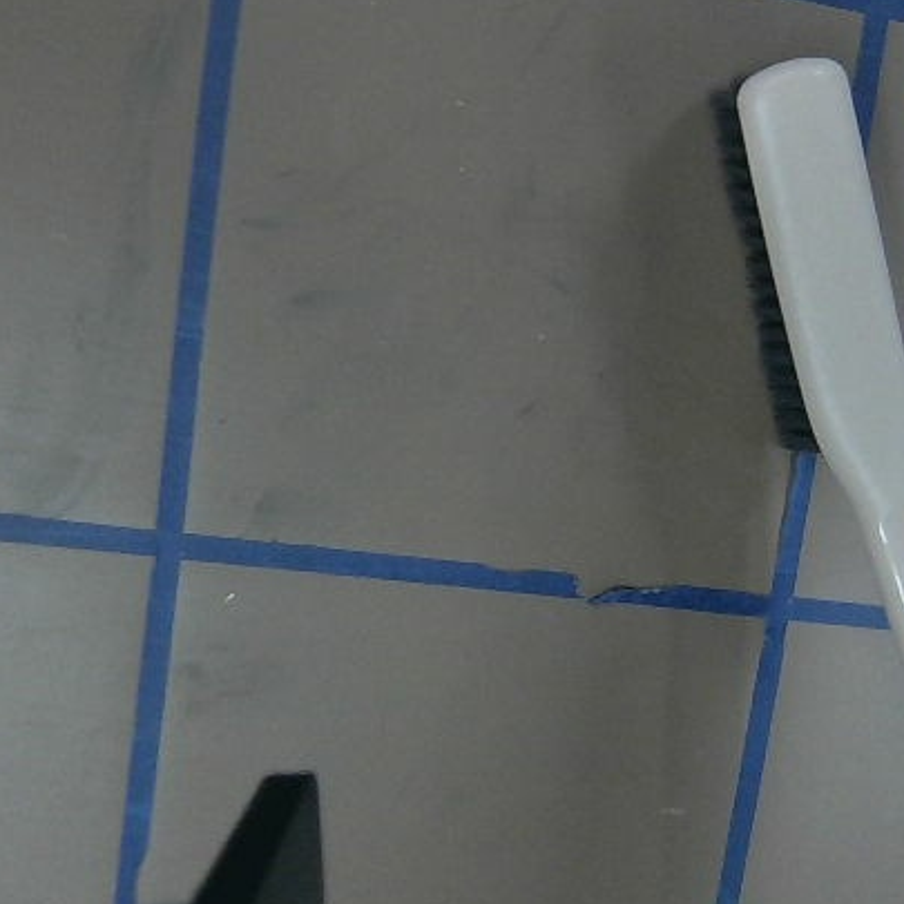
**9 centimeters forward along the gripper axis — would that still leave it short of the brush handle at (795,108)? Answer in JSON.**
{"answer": true}

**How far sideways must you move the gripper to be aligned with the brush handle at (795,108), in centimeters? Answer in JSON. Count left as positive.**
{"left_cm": -7}

